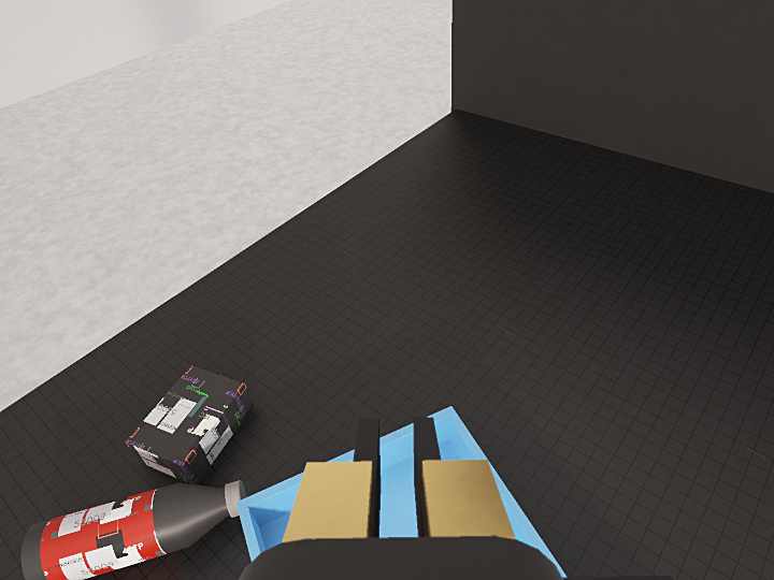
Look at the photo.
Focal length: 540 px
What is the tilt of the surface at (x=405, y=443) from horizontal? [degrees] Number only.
90
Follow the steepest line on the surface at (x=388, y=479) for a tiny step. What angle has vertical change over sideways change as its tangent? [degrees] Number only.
0
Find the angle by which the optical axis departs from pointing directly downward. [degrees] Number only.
47
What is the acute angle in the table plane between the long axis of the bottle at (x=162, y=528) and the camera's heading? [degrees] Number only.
78
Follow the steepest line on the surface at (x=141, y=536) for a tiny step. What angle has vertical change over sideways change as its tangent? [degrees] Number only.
46
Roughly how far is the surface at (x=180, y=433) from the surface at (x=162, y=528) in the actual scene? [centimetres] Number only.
10.1
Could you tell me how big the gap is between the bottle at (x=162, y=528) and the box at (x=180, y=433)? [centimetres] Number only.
1.4
